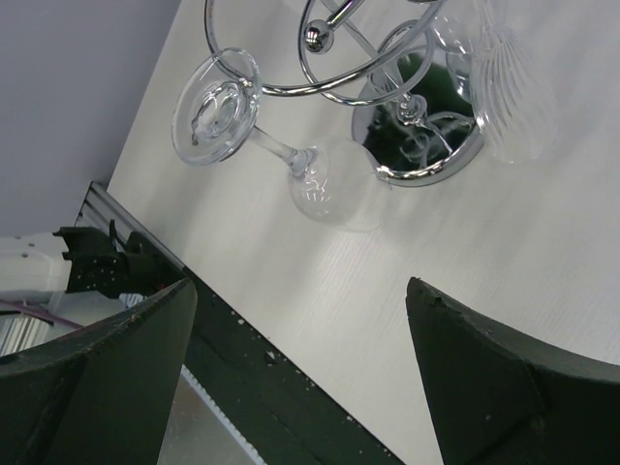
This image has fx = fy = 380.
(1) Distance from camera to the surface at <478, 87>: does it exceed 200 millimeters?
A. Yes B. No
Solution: A.
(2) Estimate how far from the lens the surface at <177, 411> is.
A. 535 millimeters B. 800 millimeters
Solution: A.
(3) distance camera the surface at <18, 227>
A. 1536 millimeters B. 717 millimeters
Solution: B.
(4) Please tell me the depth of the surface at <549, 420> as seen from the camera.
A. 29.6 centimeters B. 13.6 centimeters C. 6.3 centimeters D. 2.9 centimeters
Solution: C.
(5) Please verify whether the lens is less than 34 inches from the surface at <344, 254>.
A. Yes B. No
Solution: A.
